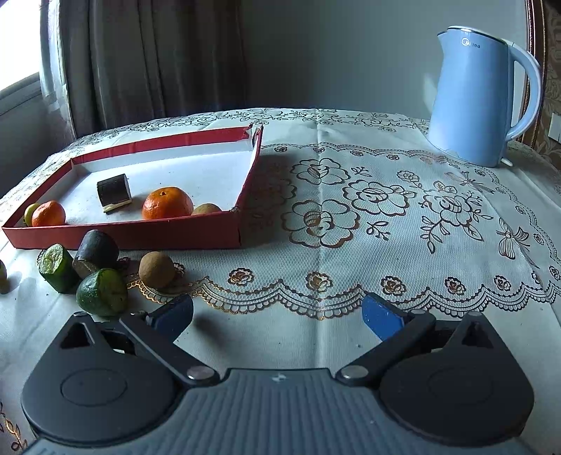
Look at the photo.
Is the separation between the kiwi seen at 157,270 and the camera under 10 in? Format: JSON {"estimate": true}
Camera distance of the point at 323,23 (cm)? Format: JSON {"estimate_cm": 80.7}
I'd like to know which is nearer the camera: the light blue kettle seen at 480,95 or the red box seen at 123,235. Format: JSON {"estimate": "red box"}
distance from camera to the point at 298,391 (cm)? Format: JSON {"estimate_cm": 5.1}
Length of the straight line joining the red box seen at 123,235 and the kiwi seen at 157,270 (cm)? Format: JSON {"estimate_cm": 5.3}
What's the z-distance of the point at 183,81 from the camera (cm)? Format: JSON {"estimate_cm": 84.1}
